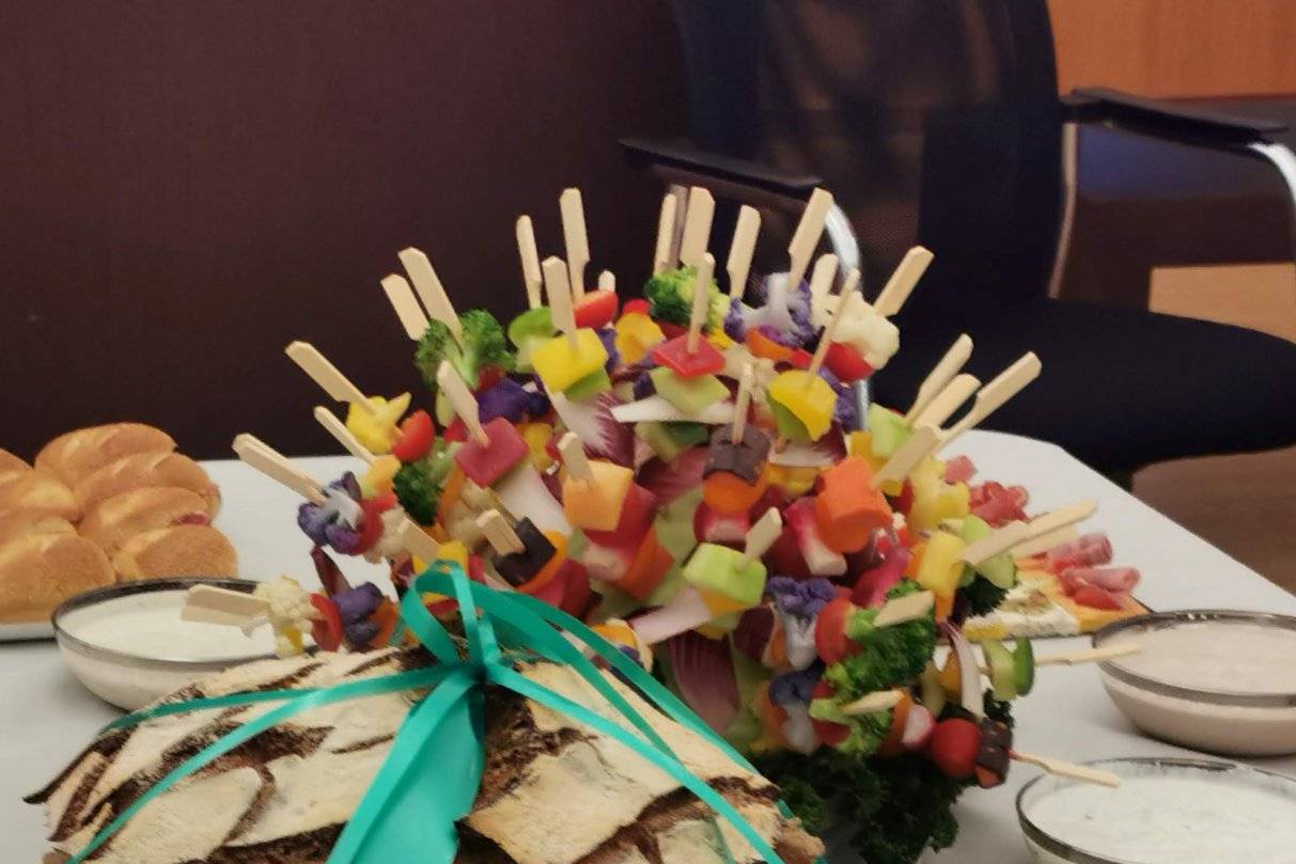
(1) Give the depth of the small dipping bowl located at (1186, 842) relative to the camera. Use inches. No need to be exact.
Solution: 63 inches
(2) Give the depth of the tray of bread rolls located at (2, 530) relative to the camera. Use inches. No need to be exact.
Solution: 80 inches
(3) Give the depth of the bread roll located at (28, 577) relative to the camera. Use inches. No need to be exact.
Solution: 77 inches
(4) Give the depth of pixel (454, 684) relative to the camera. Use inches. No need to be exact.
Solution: 50 inches
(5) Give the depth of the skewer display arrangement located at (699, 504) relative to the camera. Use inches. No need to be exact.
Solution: 60 inches
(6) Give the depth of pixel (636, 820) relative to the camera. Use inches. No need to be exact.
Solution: 50 inches
